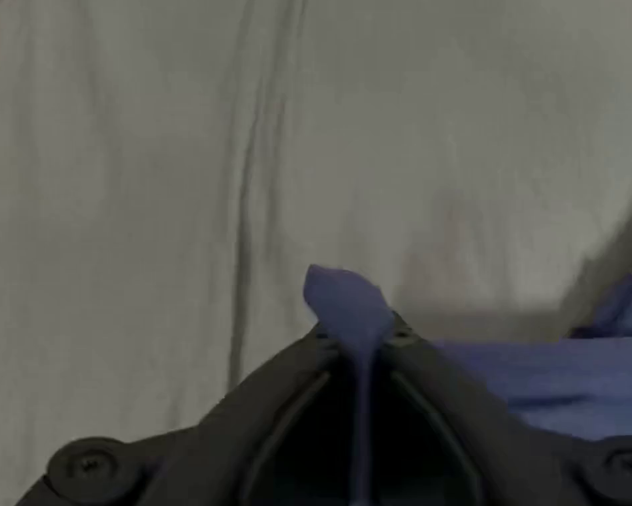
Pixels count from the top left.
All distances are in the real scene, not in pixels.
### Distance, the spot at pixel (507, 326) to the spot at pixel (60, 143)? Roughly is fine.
Around 257 mm.

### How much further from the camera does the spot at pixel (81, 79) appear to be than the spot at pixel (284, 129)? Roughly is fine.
Roughly 32 mm.

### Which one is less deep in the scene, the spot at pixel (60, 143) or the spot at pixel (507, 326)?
It's the spot at pixel (507, 326).

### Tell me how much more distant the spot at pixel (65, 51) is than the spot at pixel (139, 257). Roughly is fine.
The gap is 53 mm.

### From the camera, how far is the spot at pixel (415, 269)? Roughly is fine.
It's 153 mm away.

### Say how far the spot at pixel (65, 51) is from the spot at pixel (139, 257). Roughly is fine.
About 191 mm apart.

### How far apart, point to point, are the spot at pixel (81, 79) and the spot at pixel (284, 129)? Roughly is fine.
approx 158 mm

